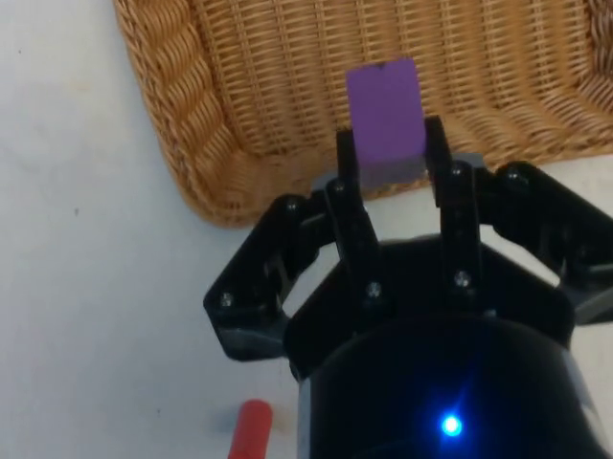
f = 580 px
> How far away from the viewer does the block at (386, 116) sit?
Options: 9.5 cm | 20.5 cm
20.5 cm
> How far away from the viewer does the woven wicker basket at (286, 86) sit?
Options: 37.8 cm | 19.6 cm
37.8 cm
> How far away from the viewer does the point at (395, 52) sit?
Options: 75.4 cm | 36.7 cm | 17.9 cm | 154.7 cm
36.7 cm
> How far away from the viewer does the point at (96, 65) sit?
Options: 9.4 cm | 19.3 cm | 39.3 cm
39.3 cm
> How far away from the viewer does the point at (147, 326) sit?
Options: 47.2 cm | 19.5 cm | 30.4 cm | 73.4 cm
47.2 cm
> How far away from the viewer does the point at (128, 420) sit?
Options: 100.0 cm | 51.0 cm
51.0 cm
